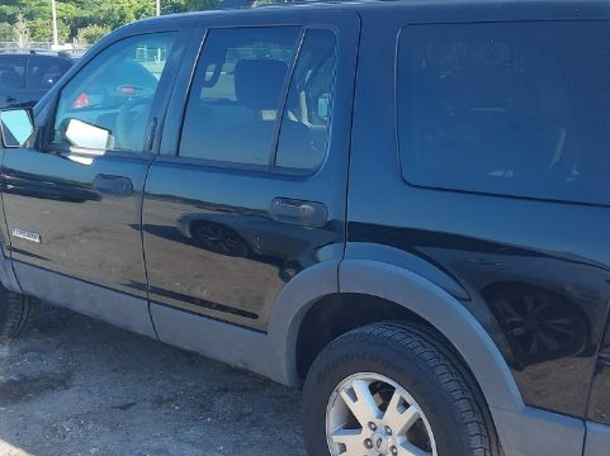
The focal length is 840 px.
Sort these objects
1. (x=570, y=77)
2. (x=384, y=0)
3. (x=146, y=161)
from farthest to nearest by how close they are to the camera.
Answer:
1. (x=146, y=161)
2. (x=384, y=0)
3. (x=570, y=77)

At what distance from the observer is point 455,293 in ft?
8.94

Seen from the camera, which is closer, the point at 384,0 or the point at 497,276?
the point at 497,276

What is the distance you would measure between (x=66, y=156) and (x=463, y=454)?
2.60 m

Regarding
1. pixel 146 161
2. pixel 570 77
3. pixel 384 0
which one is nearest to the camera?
pixel 570 77

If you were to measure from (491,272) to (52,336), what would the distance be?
140 inches

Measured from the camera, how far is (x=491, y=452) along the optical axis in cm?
276

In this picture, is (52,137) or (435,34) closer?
(435,34)

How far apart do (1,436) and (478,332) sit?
2.52 meters

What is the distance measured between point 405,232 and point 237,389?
204 cm

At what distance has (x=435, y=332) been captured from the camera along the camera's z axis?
9.50 feet

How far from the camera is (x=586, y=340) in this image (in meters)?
2.43

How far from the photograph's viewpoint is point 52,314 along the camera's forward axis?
18.8 feet

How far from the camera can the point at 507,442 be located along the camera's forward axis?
268 centimetres

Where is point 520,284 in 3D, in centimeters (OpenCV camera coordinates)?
(67, 17, 257)

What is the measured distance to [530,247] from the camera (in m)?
2.54

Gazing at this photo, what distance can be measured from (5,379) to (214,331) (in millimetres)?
1685

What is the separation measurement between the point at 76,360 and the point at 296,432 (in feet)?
5.36

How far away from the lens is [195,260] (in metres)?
3.68

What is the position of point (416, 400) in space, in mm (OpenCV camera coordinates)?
(382, 593, 2841)

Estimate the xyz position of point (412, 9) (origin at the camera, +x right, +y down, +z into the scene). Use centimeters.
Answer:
(39, -79, 307)

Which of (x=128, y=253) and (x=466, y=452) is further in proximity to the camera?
(x=128, y=253)

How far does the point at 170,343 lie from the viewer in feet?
13.0
